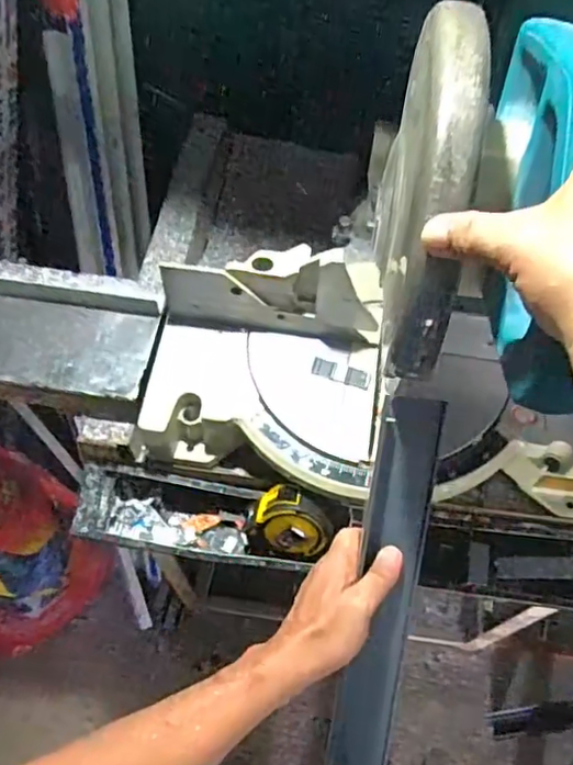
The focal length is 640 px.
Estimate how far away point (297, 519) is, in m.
0.627
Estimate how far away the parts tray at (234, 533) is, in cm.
68.5
